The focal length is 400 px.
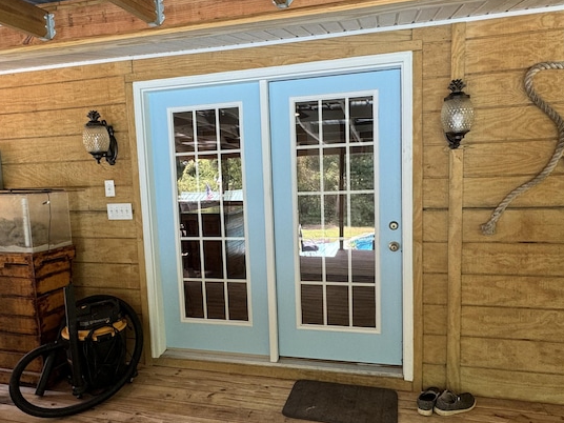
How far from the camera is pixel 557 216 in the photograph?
220cm

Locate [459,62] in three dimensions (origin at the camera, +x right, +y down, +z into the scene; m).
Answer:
(0.96, -0.80, 2.22)

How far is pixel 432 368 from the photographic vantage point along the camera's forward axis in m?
2.42

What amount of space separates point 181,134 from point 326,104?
1003mm

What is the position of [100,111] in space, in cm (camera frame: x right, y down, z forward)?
(-125, -69, 279)

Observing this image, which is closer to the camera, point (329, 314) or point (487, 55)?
point (487, 55)

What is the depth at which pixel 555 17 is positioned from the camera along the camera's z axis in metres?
2.11

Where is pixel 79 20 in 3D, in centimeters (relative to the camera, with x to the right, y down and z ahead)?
(-111, -104, 223)

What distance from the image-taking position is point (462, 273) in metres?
2.33

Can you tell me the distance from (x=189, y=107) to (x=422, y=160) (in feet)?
5.00

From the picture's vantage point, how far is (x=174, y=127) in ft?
9.08

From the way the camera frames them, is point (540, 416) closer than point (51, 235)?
Yes

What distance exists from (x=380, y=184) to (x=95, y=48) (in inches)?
72.6

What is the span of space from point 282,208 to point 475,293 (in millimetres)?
1243

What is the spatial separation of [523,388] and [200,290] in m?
2.08

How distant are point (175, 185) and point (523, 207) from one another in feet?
7.02

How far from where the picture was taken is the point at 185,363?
2.83m

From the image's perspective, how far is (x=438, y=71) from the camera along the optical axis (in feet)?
7.44

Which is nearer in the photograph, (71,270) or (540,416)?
(540,416)

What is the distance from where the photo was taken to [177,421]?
223 centimetres

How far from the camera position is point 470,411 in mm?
2244
